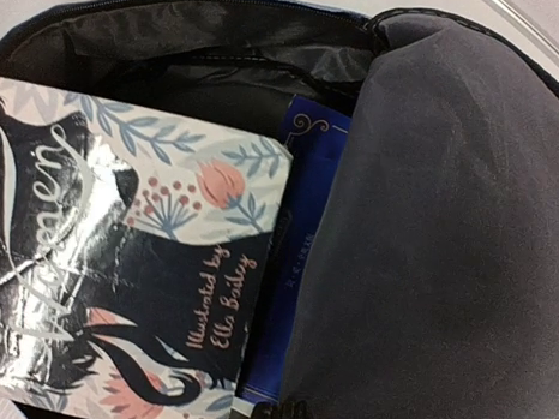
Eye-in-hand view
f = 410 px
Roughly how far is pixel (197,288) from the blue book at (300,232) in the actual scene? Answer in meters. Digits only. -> 0.056
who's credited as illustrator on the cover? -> Ella Bailey
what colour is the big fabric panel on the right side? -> The fabric panel is dark grey.
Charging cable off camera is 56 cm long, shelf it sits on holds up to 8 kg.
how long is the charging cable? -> The charging cable is 56 cm long.
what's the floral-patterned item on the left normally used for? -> It's a book, so it's normally used for reading.
